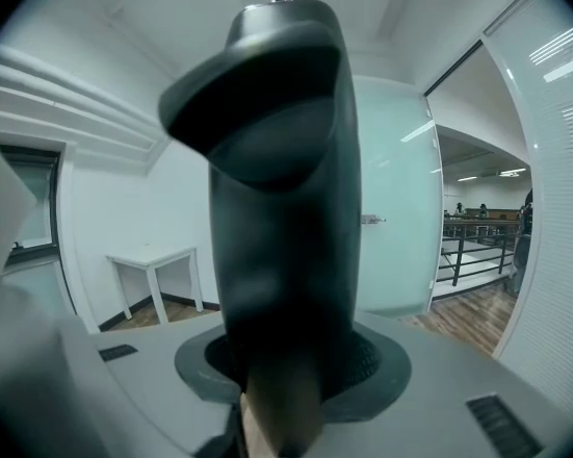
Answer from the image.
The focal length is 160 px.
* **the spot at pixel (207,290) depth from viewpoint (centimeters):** 160.4
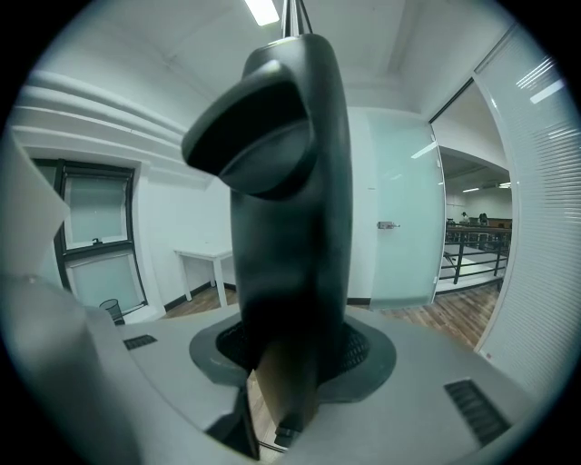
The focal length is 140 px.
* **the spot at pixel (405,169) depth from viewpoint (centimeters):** 120.6
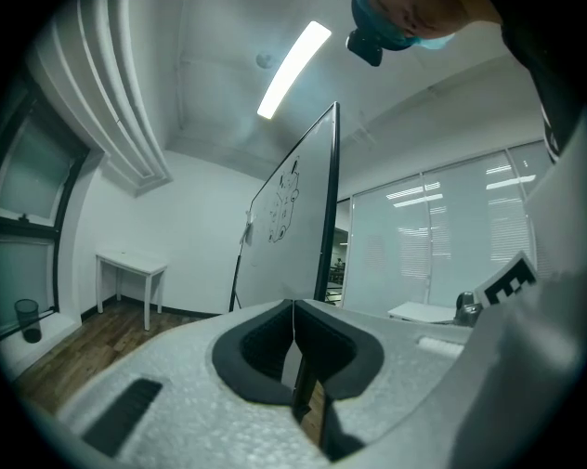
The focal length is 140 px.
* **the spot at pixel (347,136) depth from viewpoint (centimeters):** 223.6
